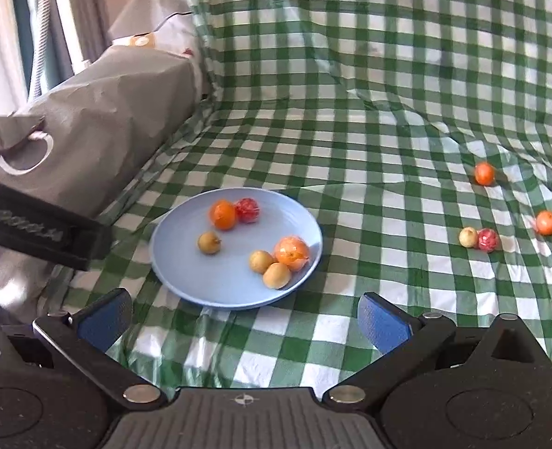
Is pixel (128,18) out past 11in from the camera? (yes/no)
yes
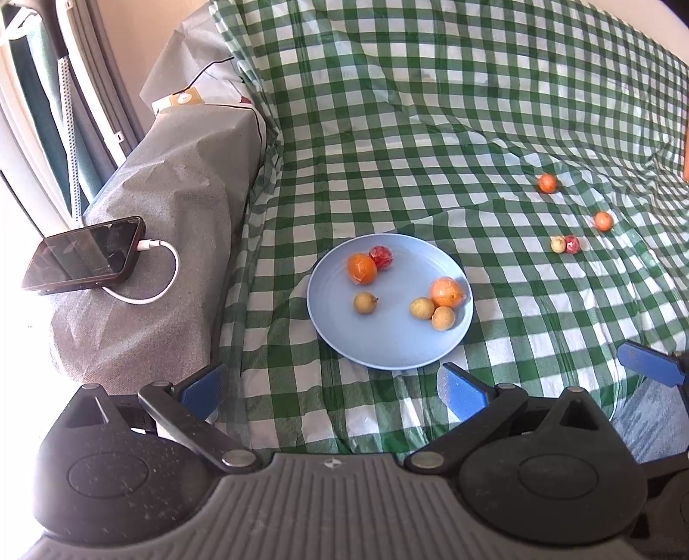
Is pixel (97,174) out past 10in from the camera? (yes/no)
yes
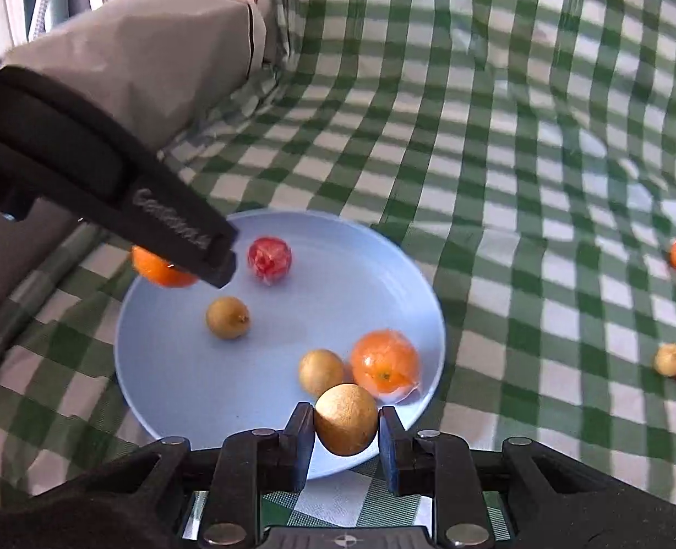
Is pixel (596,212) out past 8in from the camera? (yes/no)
yes
